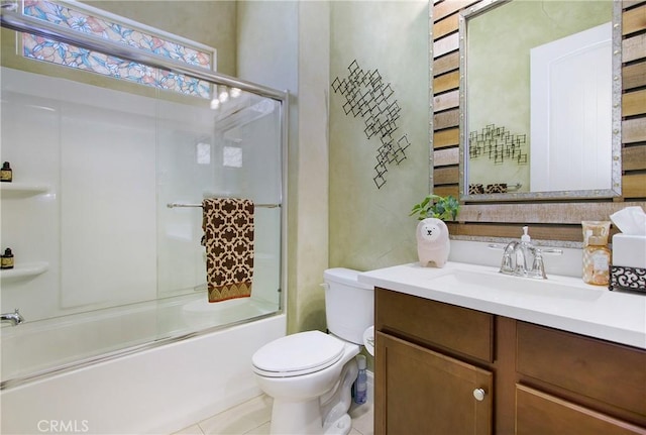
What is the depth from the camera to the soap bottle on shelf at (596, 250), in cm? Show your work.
Edges: (595, 221), (596, 285)
Actual size parallel to the image plane ≈ 20.7 cm
Size in pixels = √((596 - 595)² + (285 - 221)²) = 64 px
Focal length ≈ 310 px
Distance from the camera = focal length × actual size / size in pixels = 310 × 20.7 / 64 = 100.3 cm
